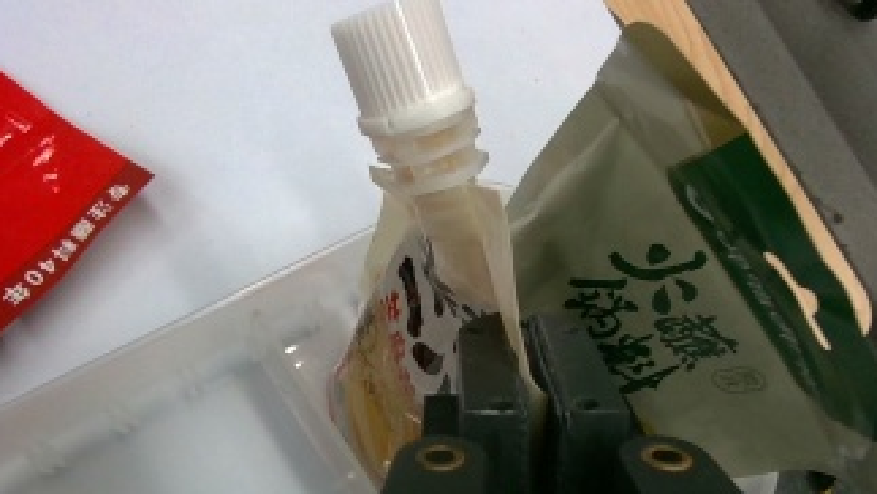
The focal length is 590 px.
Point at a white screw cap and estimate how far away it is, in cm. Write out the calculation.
Location: (392, 42)
Edges: (352, 84), (451, 47)
Size in pixels = sqrt((451 - 352)**2 + (84 - 47)**2) = 106 px
Actual size ~ 1.6 cm
Depth = focal length * actual size / size in pixels = 590 * 1.6 / 106 = 8.9 cm
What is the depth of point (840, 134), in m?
1.35
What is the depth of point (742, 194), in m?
0.12
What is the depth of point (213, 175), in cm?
24.0
